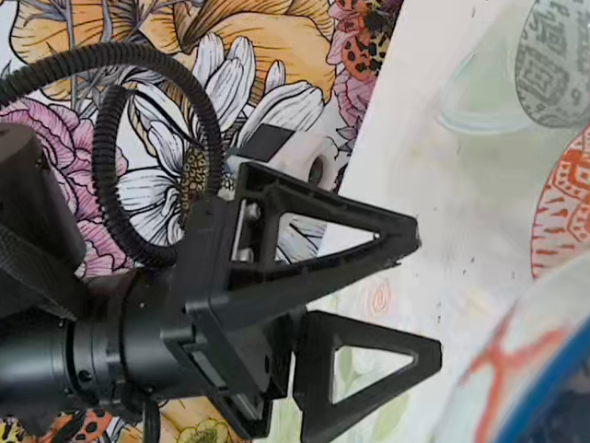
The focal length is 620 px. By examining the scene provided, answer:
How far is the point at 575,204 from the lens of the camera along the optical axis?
1.037 feet

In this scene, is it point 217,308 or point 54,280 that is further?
point 54,280

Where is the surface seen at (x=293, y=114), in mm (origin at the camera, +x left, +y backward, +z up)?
(-3, -773, 125)

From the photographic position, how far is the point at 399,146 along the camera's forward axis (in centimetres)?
62.2

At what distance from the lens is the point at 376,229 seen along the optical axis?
25.4 centimetres

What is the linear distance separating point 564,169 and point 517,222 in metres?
0.112

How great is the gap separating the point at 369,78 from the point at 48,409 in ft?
1.916

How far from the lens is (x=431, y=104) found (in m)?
0.587

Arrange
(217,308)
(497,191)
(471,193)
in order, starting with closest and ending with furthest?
(217,308)
(497,191)
(471,193)

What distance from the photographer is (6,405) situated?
30.0cm

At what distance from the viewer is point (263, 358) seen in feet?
0.923

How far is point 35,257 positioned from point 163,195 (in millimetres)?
476

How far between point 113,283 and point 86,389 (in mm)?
42

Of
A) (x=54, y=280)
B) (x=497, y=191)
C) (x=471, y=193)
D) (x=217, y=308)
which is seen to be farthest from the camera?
(x=471, y=193)

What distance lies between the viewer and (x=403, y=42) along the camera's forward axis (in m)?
0.683

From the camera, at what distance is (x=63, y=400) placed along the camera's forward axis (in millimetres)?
296

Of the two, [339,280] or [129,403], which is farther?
[129,403]

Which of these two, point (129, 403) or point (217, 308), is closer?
point (217, 308)

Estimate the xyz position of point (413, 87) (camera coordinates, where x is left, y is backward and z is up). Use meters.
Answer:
(-0.127, -0.629, 0.131)

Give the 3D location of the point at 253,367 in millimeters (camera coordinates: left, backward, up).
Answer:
(13, -271, -54)

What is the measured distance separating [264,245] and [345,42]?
0.568 meters

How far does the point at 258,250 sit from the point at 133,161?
0.511 meters

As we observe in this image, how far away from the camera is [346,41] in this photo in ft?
2.535
